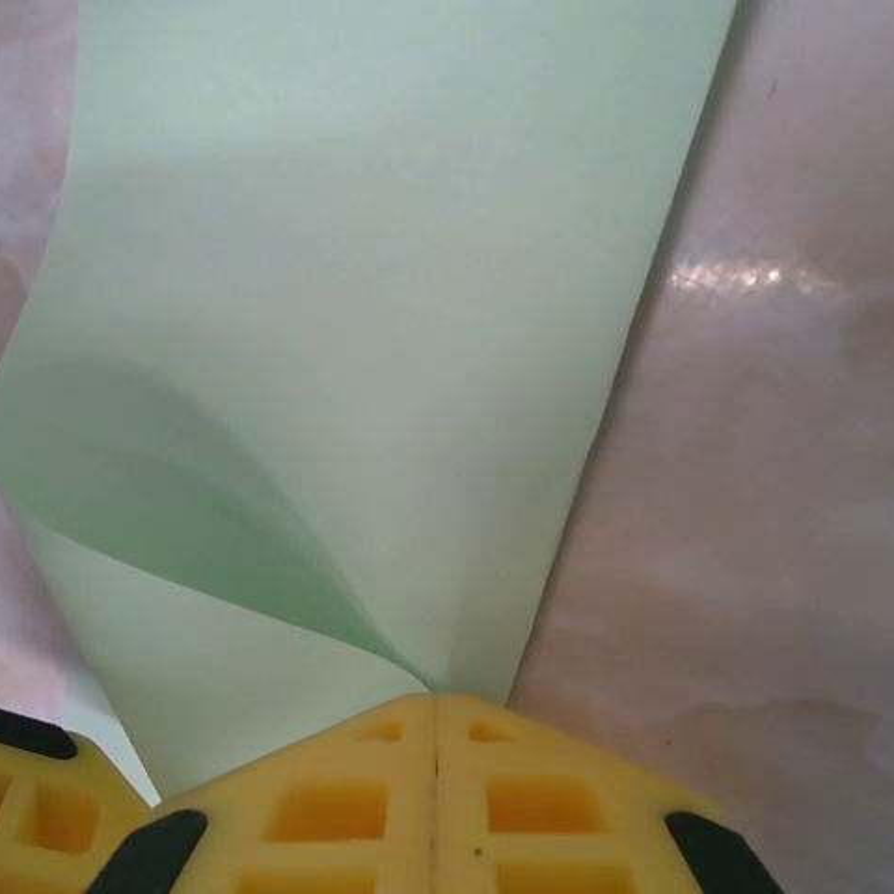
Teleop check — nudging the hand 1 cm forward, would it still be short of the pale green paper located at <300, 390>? Yes
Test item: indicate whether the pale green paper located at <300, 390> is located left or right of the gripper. Left
